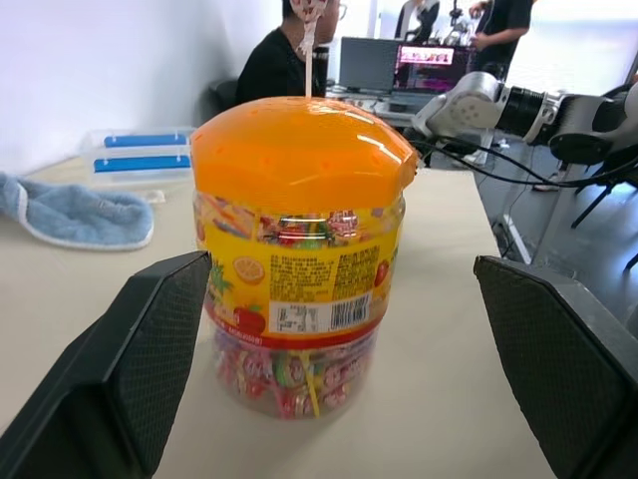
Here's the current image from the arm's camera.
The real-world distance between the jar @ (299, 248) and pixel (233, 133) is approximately 2.6 inches.
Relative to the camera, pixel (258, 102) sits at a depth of 8.7 inches.
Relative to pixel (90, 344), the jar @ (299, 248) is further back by 4.8 inches.
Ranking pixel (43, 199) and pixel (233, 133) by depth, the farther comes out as pixel (43, 199).
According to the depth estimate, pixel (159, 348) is 2.7 inches from the camera.
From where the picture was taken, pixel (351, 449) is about 9.4 inches away.
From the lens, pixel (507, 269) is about 3.4 inches away.
